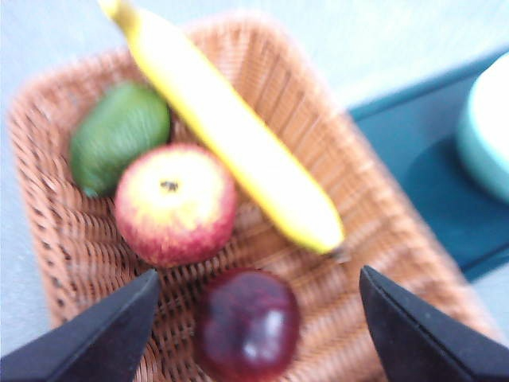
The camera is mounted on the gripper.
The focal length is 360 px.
Hey, how wide's the red apple at (176, 198)? Report lengths in centimetres.

6.6

Could you estimate how far the red apple at (176, 198) is from the camera? Report lengths in centimetres.

19.4

